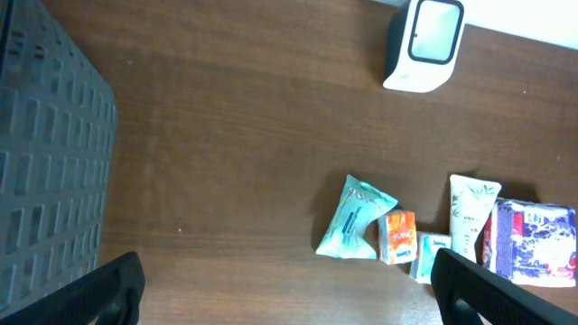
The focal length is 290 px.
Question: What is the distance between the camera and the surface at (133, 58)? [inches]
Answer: 15.9 inches

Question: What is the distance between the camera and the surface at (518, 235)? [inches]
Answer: 17.3 inches

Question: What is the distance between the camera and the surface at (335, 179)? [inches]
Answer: 17.8 inches

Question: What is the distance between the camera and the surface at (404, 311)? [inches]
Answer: 18.2 inches

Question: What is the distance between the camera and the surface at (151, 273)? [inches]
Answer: 15.6 inches

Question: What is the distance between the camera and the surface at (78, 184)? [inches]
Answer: 10.9 inches

